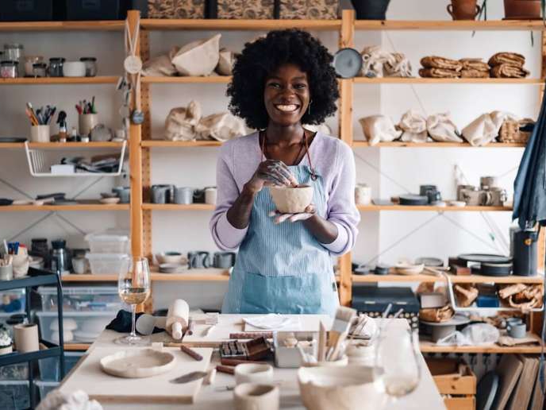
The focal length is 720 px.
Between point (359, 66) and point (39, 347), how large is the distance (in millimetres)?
1938

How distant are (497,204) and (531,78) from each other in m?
0.71

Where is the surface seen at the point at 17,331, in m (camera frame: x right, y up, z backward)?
(-1.00, -0.50, -2.84)

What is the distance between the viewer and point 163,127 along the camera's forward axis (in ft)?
13.0

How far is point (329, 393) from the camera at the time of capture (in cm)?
125

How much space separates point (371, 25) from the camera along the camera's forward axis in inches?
141

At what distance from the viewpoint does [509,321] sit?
3.76 metres

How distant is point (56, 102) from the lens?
4.00 metres

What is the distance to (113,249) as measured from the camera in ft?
12.4

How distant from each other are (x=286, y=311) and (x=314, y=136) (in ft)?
1.89

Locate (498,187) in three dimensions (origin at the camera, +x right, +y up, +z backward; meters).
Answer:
(1.18, 0.09, -3.74)

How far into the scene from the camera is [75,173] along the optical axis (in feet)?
12.3

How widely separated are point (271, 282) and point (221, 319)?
9.5 inches

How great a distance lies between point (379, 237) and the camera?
399cm

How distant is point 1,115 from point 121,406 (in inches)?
118

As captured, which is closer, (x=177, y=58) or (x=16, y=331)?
(x=16, y=331)

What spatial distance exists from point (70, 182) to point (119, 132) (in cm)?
50

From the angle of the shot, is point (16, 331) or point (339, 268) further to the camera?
point (339, 268)

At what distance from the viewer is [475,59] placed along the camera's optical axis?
3.59m

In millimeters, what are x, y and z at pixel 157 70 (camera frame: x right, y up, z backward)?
(-588, 686, -3677)
